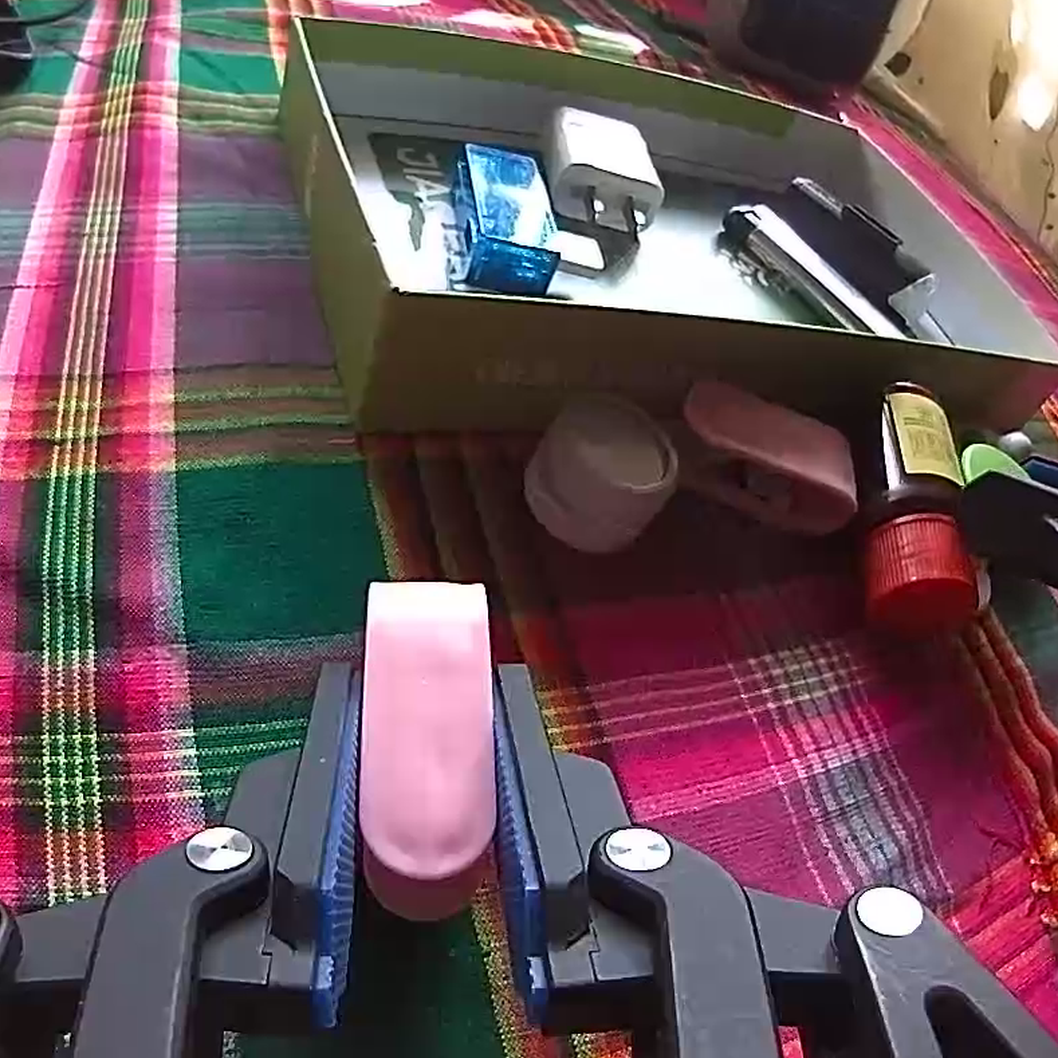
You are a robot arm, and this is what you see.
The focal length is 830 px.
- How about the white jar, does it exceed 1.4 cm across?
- Yes
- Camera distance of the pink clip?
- 16.1 cm
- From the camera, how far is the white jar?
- 15.0 cm
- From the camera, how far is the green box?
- 17.0 cm
